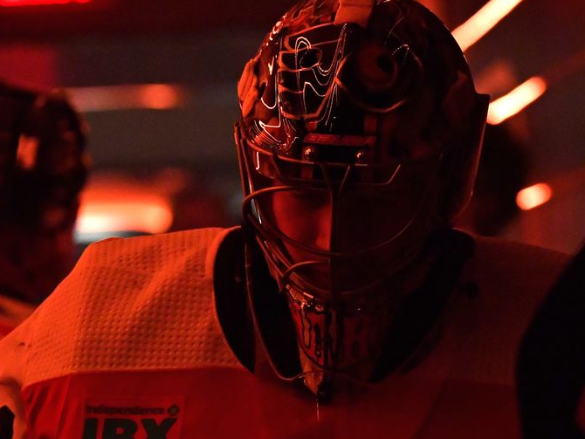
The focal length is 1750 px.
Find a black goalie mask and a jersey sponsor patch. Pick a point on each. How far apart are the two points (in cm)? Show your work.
Black goalie mask: pixel (354, 161), depth ≈ 149.2 cm
Jersey sponsor patch: pixel (133, 419), depth ≈ 154.7 cm
Gap across the image ≈ 29.8 cm
Depth gap = 154.7 - 149.2 = 5.5 cm
Distance = √(gap across the image² + depth gap²) = √(29.8² + 5.5²) = 30.3 cm
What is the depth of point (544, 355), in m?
1.12
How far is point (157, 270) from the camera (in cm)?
163.9
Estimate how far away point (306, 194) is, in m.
1.51
